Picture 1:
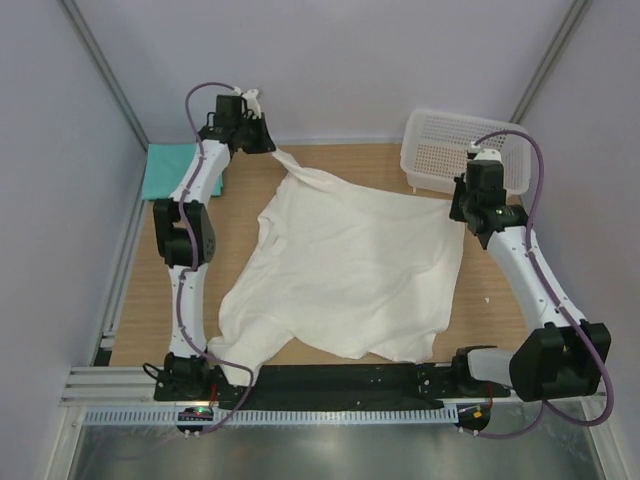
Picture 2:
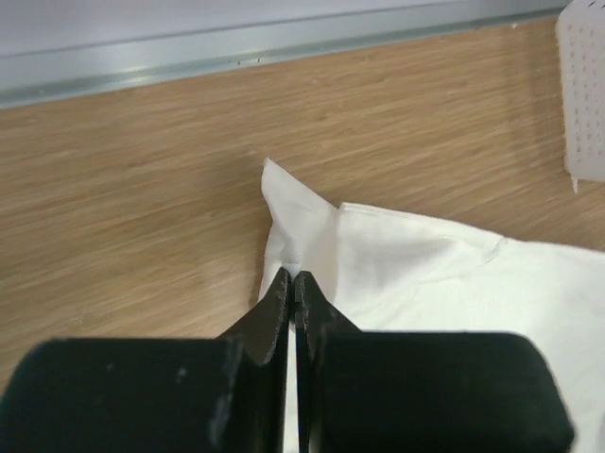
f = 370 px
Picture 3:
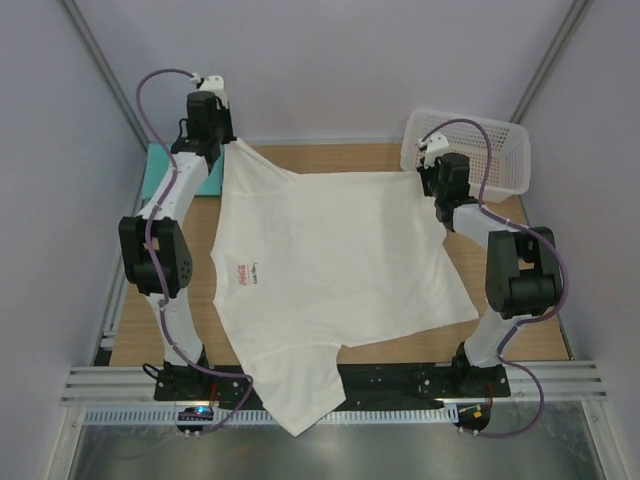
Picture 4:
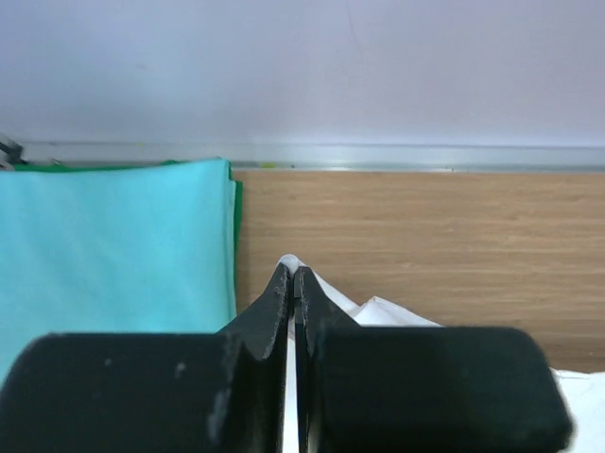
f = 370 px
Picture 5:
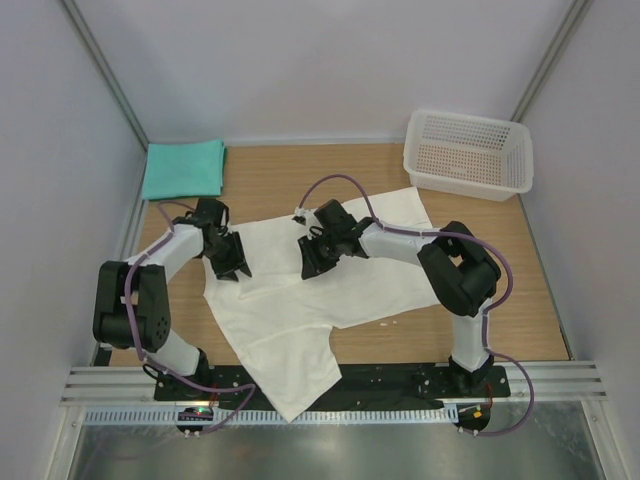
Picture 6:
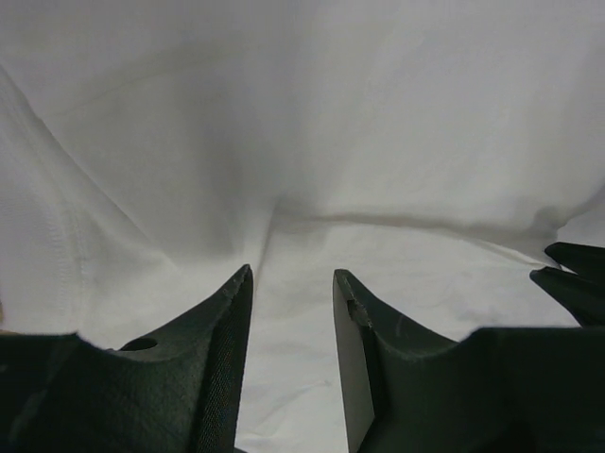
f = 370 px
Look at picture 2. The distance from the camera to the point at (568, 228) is 42 cm.
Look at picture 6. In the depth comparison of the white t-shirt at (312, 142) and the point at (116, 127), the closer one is the point at (116, 127).
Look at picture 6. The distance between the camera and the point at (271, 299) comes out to 19 cm.
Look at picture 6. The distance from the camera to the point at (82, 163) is 12 cm.
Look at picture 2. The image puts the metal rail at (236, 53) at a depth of 29 cm.
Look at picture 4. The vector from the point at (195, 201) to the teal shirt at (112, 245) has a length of 9 cm.
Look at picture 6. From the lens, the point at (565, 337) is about 3 cm away.
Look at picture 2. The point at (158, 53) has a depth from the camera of 27 cm.
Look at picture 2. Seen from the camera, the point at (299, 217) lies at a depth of 29 cm.
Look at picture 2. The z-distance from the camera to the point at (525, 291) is 38 cm.
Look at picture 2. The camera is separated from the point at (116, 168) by 25 cm.
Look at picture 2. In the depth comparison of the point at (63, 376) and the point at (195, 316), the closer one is the point at (63, 376).
